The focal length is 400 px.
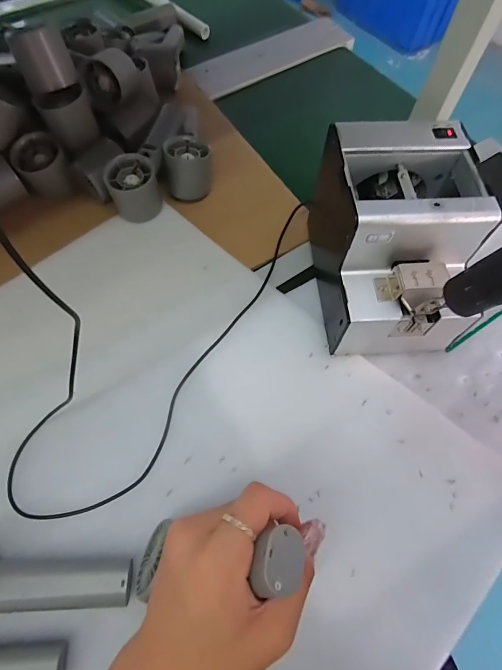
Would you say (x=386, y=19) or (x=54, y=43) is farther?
(x=386, y=19)

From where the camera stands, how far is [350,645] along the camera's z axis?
31.4 cm

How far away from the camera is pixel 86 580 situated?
0.987 ft

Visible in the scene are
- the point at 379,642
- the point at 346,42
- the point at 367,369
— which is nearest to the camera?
the point at 379,642

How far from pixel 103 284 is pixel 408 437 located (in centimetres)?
34.5

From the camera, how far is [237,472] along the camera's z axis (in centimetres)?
35.9

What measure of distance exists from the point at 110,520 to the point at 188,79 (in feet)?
2.07

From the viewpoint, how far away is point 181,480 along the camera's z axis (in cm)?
35.4

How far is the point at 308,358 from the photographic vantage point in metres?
0.41

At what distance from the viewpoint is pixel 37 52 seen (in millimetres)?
422

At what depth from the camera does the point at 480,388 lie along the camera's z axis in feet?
1.34

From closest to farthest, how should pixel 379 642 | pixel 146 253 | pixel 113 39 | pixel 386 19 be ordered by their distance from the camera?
1. pixel 379 642
2. pixel 146 253
3. pixel 113 39
4. pixel 386 19

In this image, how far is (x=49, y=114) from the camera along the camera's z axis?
1.481 feet

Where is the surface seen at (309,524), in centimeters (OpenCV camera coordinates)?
(3.5, 11.4, 23.6)

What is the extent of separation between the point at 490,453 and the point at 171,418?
0.30 meters

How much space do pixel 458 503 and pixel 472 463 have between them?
39 mm

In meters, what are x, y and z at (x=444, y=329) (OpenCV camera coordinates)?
(0.206, -0.006, 0.420)

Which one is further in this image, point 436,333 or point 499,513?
point 436,333

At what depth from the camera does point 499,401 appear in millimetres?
401

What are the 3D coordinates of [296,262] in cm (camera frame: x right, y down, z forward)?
(5.3, -8.7, 46.9)

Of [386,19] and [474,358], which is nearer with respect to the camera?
[474,358]

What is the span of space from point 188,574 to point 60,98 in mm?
498

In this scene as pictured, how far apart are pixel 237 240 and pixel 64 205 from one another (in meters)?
0.23
